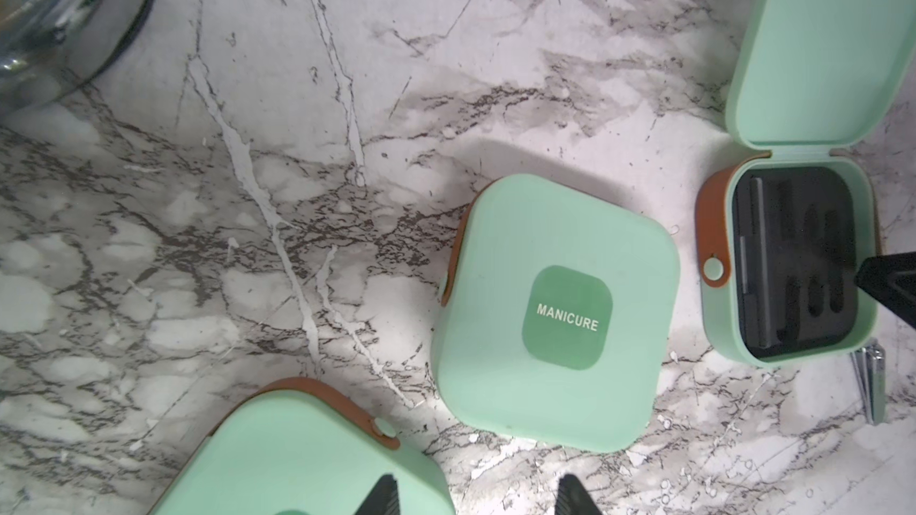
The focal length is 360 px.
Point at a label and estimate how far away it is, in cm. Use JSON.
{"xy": [572, 300], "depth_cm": 15.7}
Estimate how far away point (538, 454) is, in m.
0.183
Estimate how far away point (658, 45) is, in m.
0.195
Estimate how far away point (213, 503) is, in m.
0.127
